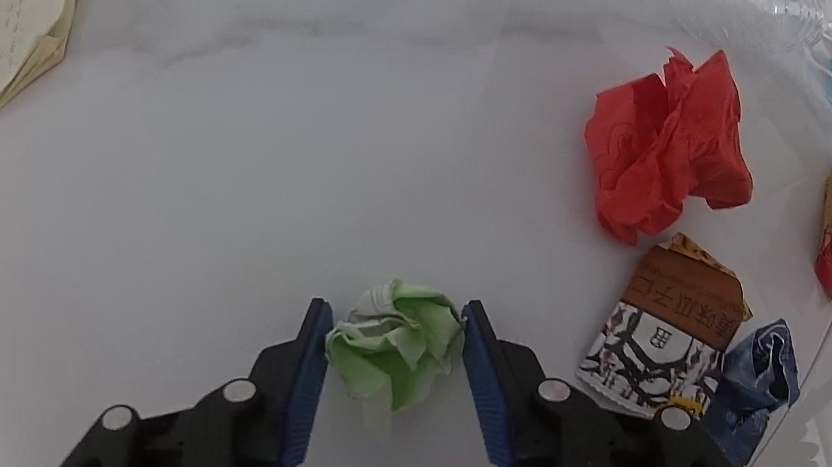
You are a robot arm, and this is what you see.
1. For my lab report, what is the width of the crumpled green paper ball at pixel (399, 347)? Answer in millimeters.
Approx. 38 mm
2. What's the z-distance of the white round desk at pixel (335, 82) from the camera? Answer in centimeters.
Approx. 16.1 cm
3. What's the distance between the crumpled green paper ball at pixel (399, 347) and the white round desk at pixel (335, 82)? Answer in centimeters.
Approx. 10.9 cm
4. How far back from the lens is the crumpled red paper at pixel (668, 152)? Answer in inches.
Approx. 4.5 in
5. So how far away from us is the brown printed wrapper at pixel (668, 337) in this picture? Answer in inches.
Approx. 4.2 in
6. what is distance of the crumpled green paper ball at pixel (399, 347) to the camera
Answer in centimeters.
Approx. 10.3 cm
